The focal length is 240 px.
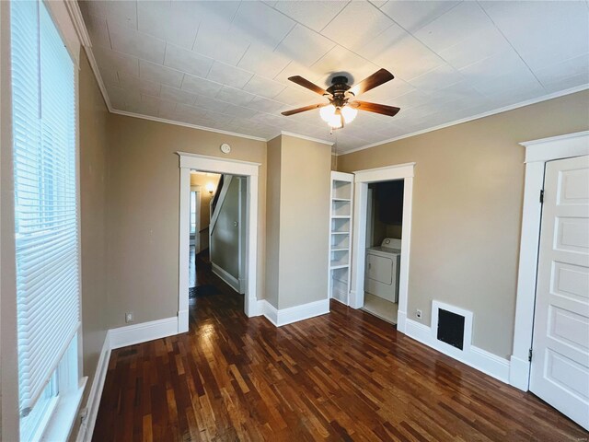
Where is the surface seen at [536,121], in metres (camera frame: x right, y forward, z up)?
(2.14, 2.12, 0.89)

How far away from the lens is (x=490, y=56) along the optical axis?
1.58m

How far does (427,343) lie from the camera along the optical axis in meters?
2.88

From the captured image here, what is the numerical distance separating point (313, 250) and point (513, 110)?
104 inches

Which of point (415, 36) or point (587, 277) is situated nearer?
point (415, 36)

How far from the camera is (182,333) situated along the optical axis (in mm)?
2996

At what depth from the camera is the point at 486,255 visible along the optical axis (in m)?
2.43

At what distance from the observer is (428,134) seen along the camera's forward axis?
2.91 meters

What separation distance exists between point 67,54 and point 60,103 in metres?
0.30

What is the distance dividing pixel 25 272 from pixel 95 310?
1362mm

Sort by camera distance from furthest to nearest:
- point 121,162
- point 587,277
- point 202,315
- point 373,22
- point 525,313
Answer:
point 202,315, point 121,162, point 525,313, point 587,277, point 373,22

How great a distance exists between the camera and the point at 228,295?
4336 mm

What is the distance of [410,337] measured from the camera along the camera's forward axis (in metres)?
3.05

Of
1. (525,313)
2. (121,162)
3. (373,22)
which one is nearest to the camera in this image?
(373,22)

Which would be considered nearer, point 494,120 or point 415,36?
point 415,36

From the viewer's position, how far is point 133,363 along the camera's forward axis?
2426mm

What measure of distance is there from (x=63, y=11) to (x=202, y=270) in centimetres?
541

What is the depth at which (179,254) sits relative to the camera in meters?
2.98

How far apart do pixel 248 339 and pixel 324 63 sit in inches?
116

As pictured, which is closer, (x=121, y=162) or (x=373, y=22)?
(x=373, y=22)

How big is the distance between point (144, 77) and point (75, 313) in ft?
5.83

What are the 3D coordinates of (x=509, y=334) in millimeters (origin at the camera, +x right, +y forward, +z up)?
(2049, 2283, -1084)

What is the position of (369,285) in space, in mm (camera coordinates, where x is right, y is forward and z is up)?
(1397, 4461, -1209)
